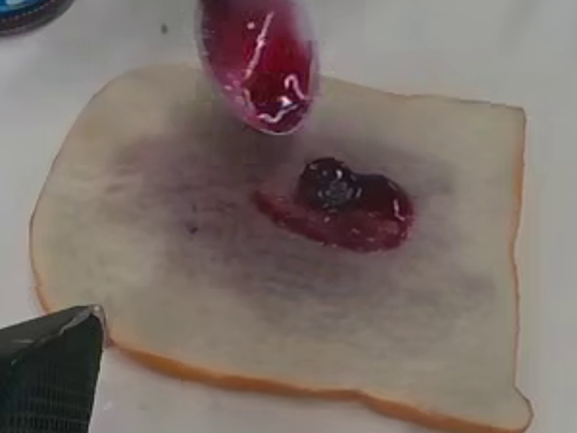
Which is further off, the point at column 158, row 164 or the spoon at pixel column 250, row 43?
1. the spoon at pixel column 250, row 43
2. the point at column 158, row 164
2.
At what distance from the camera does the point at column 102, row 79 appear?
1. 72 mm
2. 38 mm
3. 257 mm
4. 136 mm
3.
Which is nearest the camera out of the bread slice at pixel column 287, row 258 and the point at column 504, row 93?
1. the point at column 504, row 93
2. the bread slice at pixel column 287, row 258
2.
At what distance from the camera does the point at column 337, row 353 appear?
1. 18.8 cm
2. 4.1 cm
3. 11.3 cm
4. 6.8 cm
1.
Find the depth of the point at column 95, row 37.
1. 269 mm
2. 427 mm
1.
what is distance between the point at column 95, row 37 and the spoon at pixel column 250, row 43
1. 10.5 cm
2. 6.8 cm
1.
